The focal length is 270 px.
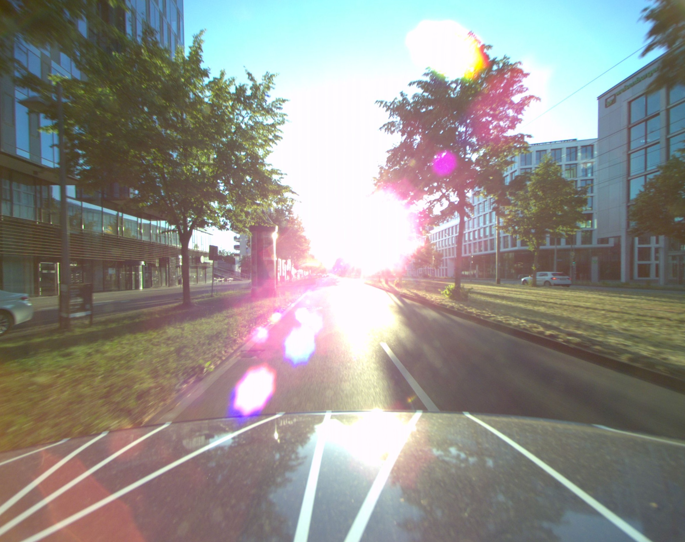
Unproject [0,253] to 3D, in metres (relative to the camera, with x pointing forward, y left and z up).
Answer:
(14.67, 20.13, 0.99)

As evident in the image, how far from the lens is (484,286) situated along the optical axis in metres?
24.7

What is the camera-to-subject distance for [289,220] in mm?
28437

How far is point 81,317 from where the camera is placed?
6829mm

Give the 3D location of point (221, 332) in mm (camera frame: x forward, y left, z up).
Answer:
(6867, 3225, -1618)

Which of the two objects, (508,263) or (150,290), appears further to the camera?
(508,263)

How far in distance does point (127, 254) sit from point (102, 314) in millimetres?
17605

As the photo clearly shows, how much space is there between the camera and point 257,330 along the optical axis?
292 inches

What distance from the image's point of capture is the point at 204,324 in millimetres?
8257

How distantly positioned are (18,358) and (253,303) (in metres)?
8.47

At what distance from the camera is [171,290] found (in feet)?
84.1

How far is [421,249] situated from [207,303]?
71.7m

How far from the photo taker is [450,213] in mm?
11904

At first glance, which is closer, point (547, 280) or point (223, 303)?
point (223, 303)

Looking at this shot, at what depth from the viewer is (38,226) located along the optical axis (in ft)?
54.6

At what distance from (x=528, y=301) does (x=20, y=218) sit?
2968 centimetres

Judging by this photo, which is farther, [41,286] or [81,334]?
[41,286]

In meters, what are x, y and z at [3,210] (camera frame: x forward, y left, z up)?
(15.06, 20.37, 3.63)

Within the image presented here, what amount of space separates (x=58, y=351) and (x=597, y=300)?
62.8 ft

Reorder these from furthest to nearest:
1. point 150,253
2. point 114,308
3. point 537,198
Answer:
point 150,253, point 537,198, point 114,308

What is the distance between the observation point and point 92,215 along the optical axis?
2150cm

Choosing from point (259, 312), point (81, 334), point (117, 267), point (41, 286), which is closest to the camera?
point (81, 334)

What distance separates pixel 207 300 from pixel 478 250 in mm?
74939
